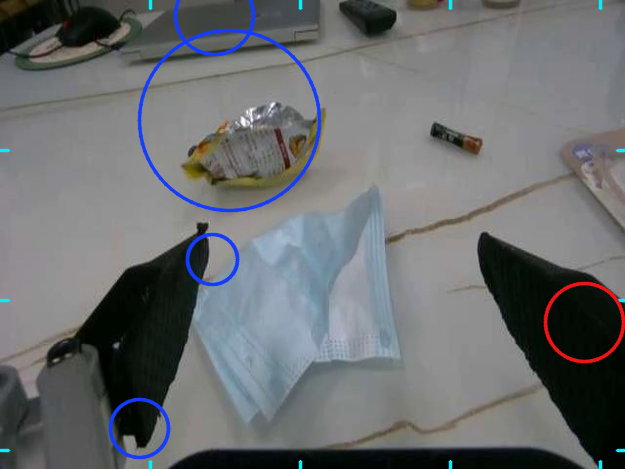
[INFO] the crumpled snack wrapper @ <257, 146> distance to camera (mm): 245
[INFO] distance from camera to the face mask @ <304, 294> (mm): 192
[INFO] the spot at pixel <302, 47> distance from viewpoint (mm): 466
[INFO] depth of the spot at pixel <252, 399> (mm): 164
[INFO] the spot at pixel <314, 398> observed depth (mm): 168
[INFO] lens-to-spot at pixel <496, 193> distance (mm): 247
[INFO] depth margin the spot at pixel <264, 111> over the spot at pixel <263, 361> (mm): 67
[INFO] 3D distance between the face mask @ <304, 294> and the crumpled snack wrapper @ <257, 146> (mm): 102
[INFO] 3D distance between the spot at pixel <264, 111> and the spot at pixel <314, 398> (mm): 158
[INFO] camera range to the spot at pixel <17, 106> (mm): 443
